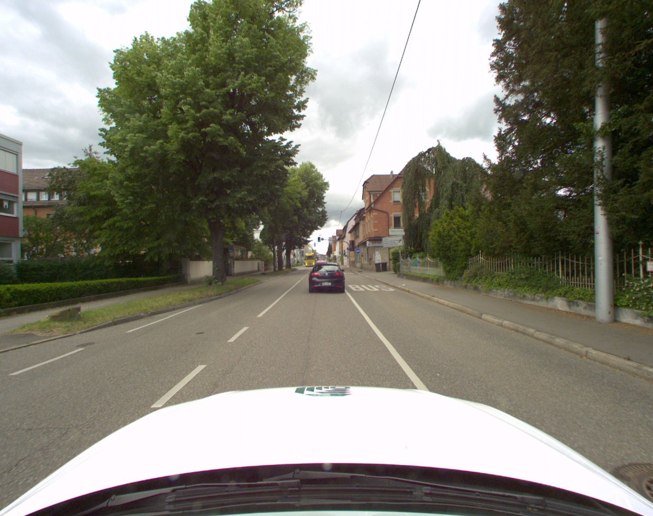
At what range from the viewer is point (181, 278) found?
77.4 ft

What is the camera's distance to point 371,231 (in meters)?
41.8

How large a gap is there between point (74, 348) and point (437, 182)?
84.9 ft

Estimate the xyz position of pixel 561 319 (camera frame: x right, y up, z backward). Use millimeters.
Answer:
(5150, -1330, -7568)

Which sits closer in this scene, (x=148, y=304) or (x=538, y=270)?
(x=538, y=270)

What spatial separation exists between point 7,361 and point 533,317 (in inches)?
426

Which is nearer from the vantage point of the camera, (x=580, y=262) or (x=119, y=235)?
(x=580, y=262)

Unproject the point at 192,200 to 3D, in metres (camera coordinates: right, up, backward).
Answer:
(-7.06, 2.97, -17.51)

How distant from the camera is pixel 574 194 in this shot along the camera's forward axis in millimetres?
7992

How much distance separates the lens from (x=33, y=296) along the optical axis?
446 inches

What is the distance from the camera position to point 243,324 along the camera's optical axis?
8449mm

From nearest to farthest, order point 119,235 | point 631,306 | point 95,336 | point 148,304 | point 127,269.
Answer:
1. point 631,306
2. point 95,336
3. point 148,304
4. point 119,235
5. point 127,269

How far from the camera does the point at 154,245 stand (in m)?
20.4

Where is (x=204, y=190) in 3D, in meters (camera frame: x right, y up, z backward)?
(-6.51, 3.52, -17.75)

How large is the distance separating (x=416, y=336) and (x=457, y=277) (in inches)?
398

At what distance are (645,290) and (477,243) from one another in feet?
24.4

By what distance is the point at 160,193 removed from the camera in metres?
18.0

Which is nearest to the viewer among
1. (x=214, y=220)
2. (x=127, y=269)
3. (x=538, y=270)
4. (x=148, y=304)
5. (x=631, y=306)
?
(x=631, y=306)

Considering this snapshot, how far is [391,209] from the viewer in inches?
1566

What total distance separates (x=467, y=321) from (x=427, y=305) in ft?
10.1

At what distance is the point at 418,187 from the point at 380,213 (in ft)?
33.7

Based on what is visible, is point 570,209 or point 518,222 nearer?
point 570,209

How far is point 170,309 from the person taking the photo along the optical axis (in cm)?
1157
